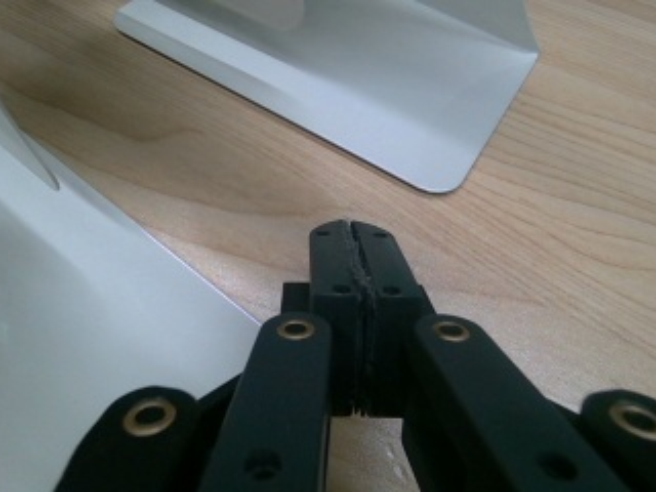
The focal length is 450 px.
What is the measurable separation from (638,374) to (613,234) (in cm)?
4.1

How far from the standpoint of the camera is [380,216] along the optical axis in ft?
0.416

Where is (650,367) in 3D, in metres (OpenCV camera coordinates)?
(0.079, 0.030, 0.111)

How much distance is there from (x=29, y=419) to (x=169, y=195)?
0.063 m

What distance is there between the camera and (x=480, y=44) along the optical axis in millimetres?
169

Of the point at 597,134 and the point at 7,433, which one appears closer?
the point at 7,433

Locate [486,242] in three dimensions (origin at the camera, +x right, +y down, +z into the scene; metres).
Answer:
(0.044, -0.001, 0.125)

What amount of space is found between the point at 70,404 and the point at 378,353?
0.226ft

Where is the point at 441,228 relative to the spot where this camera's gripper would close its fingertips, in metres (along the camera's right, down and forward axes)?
(0.027, -0.011, 0.013)

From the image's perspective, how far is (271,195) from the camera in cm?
12.7

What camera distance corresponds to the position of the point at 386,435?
0.097 m

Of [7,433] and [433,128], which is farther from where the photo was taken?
[433,128]

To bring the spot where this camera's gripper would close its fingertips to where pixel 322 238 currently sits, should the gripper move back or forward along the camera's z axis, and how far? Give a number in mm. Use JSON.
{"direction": "back", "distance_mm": 18}

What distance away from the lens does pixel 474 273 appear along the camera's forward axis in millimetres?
120

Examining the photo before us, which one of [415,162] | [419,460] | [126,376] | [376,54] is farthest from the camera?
[376,54]

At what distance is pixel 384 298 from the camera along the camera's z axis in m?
0.074

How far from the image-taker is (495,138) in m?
0.146

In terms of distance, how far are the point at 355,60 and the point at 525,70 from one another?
2.46 inches

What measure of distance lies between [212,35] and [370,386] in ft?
0.454

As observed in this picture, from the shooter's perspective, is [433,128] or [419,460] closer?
[419,460]

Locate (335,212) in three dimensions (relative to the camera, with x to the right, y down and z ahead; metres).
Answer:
(0.002, -0.010, 0.126)

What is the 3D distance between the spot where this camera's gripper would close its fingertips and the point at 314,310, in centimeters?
3.8

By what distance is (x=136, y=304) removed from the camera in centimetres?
10.7

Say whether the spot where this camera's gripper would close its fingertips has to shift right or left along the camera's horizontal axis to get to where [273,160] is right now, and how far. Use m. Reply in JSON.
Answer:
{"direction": "left", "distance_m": 0.021}

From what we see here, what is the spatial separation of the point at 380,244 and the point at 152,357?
0.058m

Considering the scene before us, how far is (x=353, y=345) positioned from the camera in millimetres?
76

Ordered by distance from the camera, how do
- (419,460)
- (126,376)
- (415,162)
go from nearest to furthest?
(419,460) < (126,376) < (415,162)
